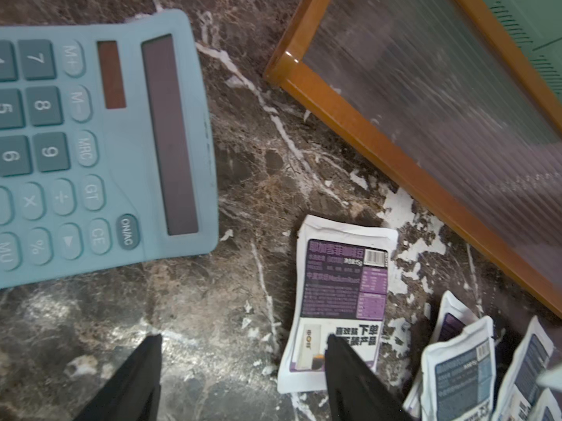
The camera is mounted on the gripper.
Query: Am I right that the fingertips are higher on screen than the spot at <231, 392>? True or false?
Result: true
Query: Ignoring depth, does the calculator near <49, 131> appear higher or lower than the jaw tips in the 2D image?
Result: higher
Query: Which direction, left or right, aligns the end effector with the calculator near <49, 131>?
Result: left
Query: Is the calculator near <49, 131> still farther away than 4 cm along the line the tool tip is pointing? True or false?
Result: true
